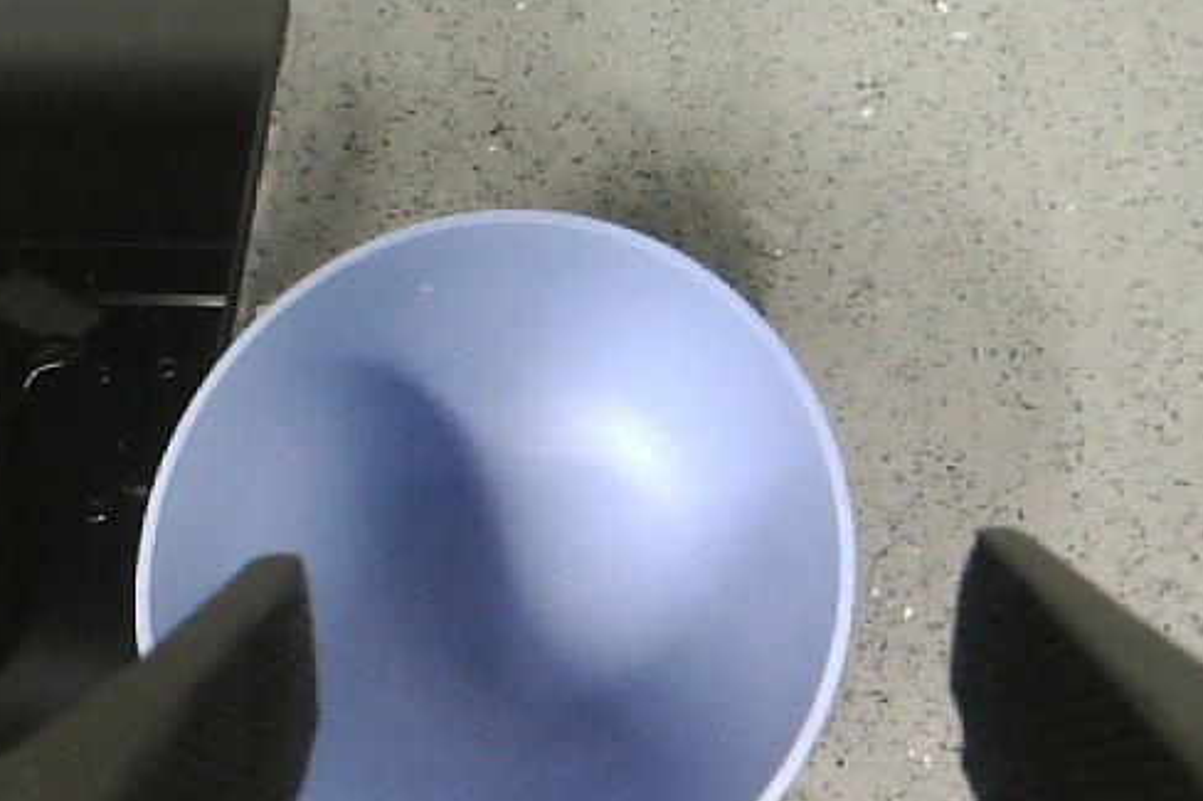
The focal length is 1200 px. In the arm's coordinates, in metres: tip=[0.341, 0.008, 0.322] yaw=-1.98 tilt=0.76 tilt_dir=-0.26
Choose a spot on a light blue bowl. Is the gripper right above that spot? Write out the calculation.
Light blue bowl: at (496, 550)
Where the gripper would land: (744, 719)
Error right in the image ≈ -0.063 m
Error up in the image ≈ 0.046 m
Image right, in the arm's axes = (cos(yaw), sin(yaw)) = (cos(-1.98), sin(-1.98)) = (-0.398, -0.917)
Image up, in the arm's axes = (-sin(yaw), cos(yaw)) = (0.917, -0.398)
Move = error right × image right + error up × image up = -0.063 × (-0.398, -0.917) + 0.046 × (0.917, -0.398) = (0.067, 0.039) m
Target = tip + move = (0.341, 0.008) + (0.067, 0.039) = (0.408, 0.047) m
Distance to move = √(0.067² + 0.039²) = 0.078 m
Lined up (within 0.02 m)? 0.078 ≥ 0.02, so no
